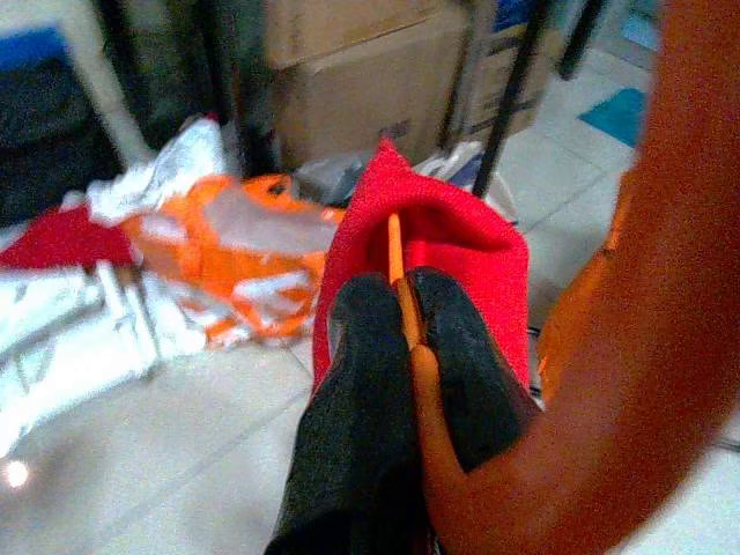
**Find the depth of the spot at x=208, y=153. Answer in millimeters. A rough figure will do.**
1000 millimeters

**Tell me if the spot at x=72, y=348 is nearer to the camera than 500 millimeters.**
no

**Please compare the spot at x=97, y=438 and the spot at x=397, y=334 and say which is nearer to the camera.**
the spot at x=397, y=334

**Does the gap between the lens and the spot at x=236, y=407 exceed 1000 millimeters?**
no

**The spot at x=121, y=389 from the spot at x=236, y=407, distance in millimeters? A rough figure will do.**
211 millimeters

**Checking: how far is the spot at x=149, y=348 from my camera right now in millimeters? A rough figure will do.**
846 millimeters

